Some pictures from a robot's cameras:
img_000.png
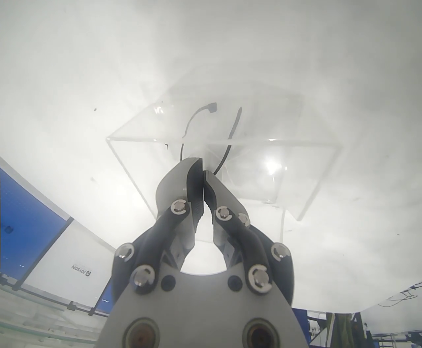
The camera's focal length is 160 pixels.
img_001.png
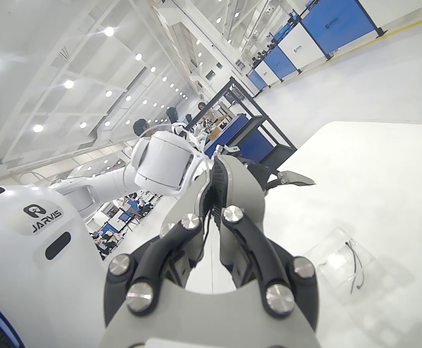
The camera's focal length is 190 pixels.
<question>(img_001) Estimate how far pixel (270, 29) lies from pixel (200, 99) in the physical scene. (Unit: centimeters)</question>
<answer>272.4 centimeters.</answer>
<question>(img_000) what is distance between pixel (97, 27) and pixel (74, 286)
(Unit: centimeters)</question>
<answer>366.3 centimeters.</answer>
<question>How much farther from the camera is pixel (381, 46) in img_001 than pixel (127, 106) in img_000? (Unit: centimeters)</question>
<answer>236.1 centimeters.</answer>
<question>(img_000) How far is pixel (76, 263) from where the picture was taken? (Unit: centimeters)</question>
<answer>249.1 centimeters.</answer>
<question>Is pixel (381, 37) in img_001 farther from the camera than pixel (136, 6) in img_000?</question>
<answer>Yes.</answer>
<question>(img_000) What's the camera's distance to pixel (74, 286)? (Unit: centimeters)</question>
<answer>240.0 centimeters.</answer>
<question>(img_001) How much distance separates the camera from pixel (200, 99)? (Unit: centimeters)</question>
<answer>604.6 centimeters.</answer>
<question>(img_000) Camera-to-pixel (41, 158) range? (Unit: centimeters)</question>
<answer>18.7 centimeters.</answer>
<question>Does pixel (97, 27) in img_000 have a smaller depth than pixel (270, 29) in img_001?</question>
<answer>Yes.</answer>
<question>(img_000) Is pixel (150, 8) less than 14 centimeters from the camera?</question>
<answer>Yes.</answer>
